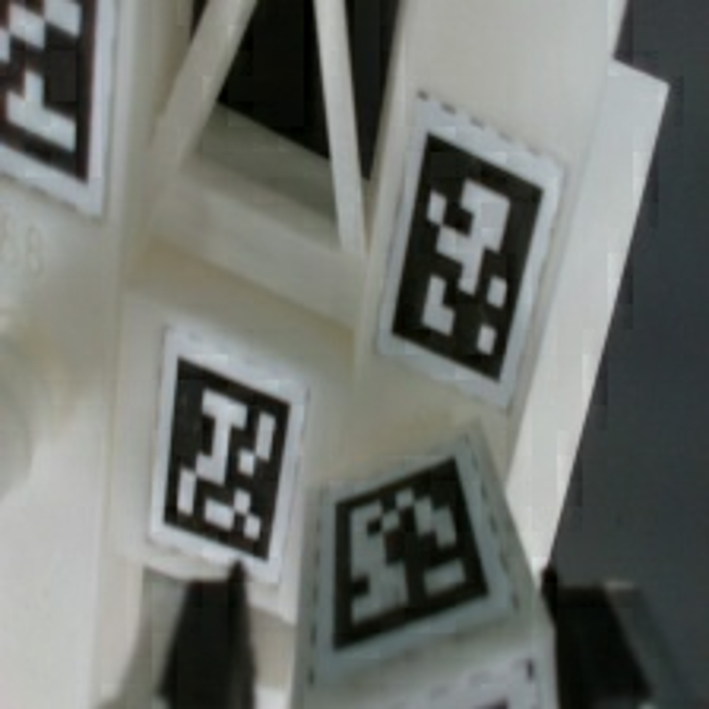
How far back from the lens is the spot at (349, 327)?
9.1 cm

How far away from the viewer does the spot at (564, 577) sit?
21.8 cm

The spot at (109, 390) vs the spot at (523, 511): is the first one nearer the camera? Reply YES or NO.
YES

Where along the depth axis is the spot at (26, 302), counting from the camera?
8.6 cm

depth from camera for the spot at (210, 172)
8.9 cm

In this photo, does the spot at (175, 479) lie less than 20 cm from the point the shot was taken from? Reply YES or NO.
YES

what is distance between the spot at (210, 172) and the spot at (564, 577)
18.8 cm

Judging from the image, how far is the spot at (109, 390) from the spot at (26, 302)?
1.6 cm

